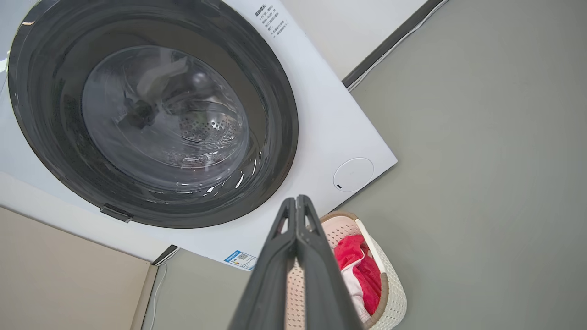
Operator: I'd like the distance from the camera to the spot at (432, 46). [inches]
Robot: 32.4 inches
Operator: please estimate depth for the spot at (465, 169)
[inches]
Robot: 19.8 inches
Operator: Is the separation between the spot at (439, 255) and the camera under 40 inches? (Y/N)
Robot: Y
